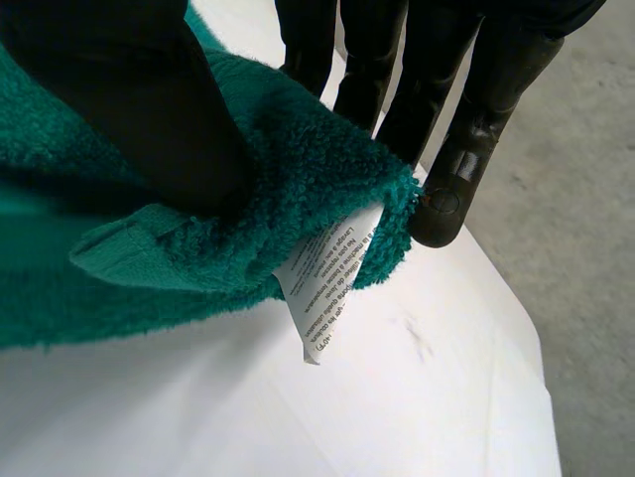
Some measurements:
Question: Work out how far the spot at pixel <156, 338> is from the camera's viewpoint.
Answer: 6.8 inches

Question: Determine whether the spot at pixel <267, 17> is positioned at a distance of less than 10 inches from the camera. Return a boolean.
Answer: false

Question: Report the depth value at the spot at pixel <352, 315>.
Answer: 11.3 inches

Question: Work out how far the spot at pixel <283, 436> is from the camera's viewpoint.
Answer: 7.6 inches

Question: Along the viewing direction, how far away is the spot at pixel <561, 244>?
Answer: 24.3 inches

